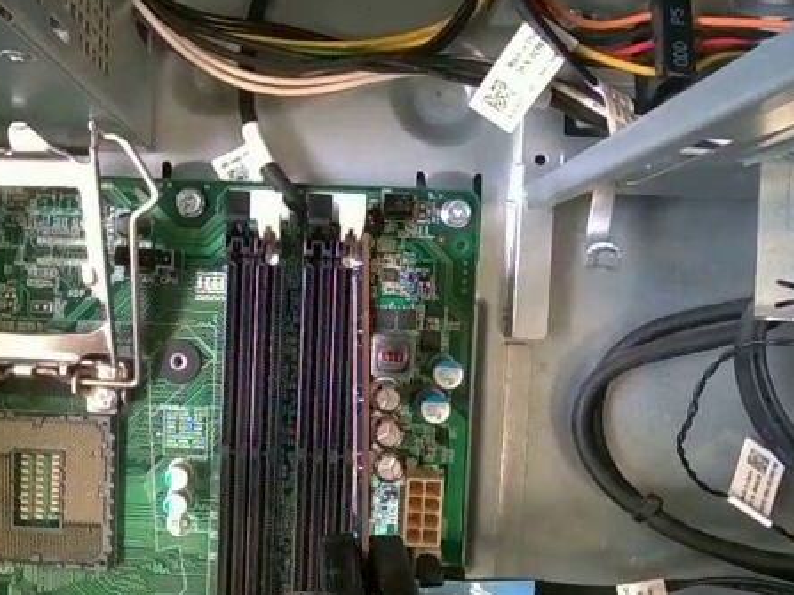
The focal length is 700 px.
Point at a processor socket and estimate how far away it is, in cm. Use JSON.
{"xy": [39, 482], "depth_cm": 19.4}
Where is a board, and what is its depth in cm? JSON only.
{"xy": [192, 352], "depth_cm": 19.3}
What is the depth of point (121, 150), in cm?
18.3
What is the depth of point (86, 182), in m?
0.167
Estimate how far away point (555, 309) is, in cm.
20.7
